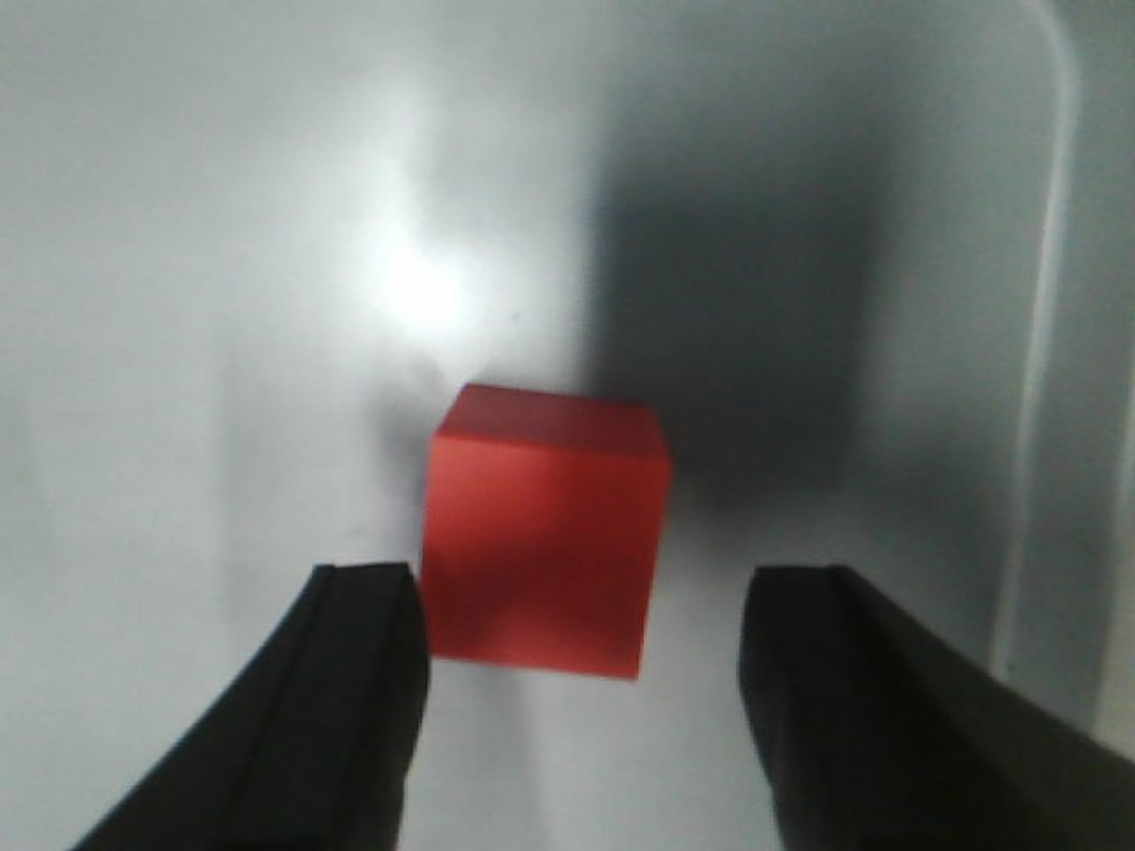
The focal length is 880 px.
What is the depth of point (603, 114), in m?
0.155
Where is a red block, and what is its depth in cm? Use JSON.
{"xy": [545, 486], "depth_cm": 12.9}
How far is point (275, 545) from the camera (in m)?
0.174
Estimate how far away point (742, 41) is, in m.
0.151
